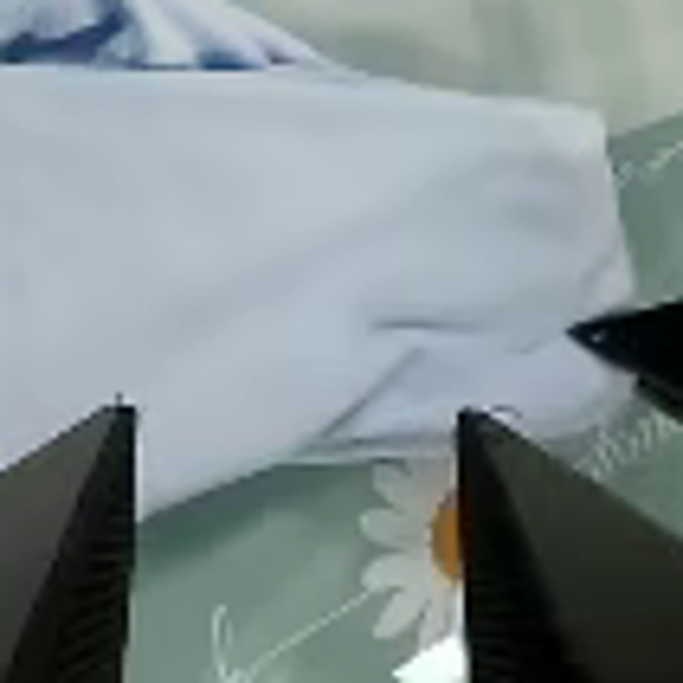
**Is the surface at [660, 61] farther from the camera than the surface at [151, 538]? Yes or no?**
yes

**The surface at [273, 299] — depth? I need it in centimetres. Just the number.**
53.9

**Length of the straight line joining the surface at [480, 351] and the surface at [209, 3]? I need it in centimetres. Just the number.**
18.1

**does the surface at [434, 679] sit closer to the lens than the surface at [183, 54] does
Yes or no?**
no

